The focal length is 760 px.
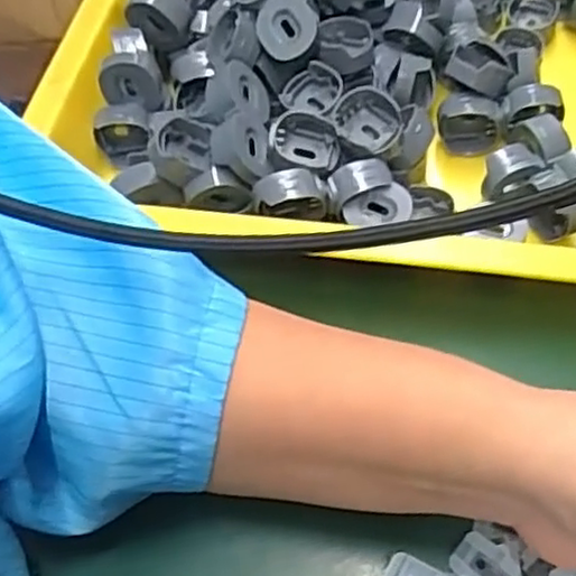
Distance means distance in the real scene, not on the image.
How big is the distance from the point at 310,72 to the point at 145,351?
165mm

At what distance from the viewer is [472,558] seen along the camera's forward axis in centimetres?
23.7

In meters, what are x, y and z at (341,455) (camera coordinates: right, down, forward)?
(0.016, 0.050, 0.221)

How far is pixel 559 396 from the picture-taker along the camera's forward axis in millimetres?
203

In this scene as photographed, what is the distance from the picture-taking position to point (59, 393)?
0.234m

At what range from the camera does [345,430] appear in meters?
0.215

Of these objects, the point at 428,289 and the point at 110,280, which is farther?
the point at 428,289

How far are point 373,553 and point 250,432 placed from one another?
0.068 meters

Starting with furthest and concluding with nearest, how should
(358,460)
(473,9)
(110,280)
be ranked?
(473,9), (110,280), (358,460)

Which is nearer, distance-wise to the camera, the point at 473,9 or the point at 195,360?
the point at 195,360

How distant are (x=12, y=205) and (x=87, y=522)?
104 mm

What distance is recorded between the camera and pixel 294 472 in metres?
0.233

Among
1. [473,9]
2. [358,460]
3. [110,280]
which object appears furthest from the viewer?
[473,9]

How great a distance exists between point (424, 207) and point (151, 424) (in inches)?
6.39

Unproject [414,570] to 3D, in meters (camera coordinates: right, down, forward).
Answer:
(0.042, 0.095, 0.241)

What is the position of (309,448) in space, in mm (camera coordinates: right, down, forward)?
(7, 49, 224)

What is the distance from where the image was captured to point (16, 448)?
0.228 m

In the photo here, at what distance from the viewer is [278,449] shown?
0.747ft

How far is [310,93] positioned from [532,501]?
21.3 centimetres

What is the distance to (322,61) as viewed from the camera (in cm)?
33.8

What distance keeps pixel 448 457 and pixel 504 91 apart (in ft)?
0.662

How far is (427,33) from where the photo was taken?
0.349 meters
